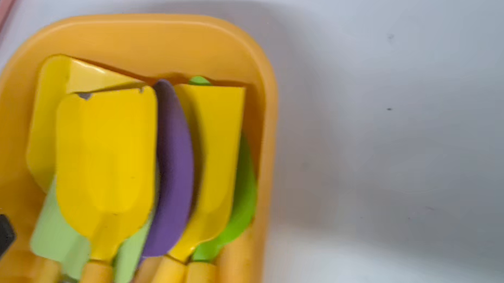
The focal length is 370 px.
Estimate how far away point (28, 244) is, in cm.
23.0
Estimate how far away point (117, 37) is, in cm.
21.3
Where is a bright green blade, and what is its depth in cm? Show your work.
Location: (57, 244)
Endpoints: (33, 253), (72, 229)
Apparent size = sqrt((72 - 33)^2 + (253 - 229)^2) = 46 px
Actual size: about 2.8 cm
Distance from the camera = focal length * actual size / apparent size = 370 * 2.8 / 46 = 22.5 cm
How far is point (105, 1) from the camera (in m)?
0.289
